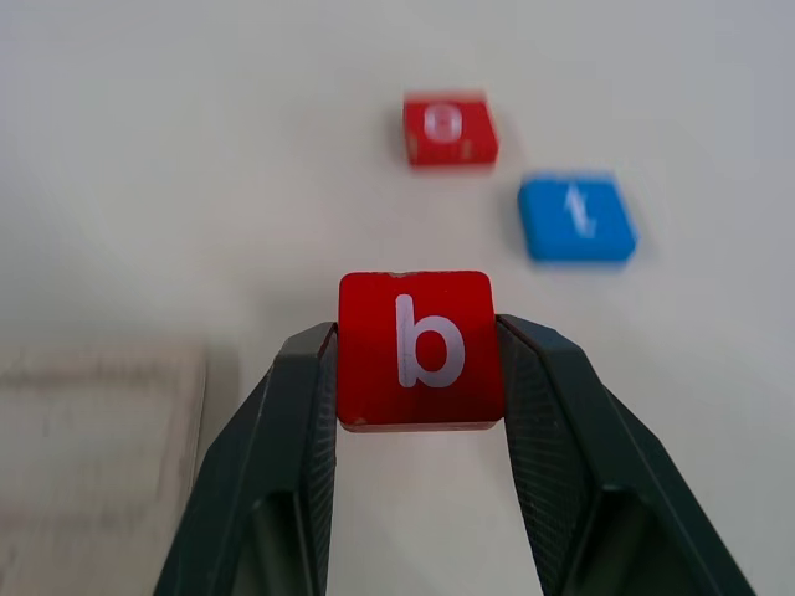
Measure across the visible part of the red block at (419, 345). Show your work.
Real size ≈ 3.3 cm
Endpoints: (418, 273), (421, 429)
Apparent size = √((421 − 418)² + (429 − 273)²) = 156 px
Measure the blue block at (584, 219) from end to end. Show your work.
Real size ≈ 3.4 cm
Endpoints: (522, 219), (629, 219)
Apparent size = 629 − 522 = 107 px
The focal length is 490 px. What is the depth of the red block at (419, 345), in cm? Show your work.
Distance = focal length × real size / apparent size = 490 × 3.3 / 156 = 10.4 cm
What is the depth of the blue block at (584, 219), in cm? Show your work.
Distance = focal length × real size / apparent size = 490 × 3.4 / 107 = 15.6 cm
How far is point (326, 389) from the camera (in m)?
0.078
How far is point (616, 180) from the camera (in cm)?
17.9
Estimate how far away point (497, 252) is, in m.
0.164
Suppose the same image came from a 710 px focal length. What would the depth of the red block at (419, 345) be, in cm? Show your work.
Distance = focal length × real size / apparent size = 710 × 3.3 / 156 = 15.0 cm
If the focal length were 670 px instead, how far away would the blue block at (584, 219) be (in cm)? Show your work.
Distance = focal length × real size / apparent size = 670 × 3.4 / 107 = 21.3 cm
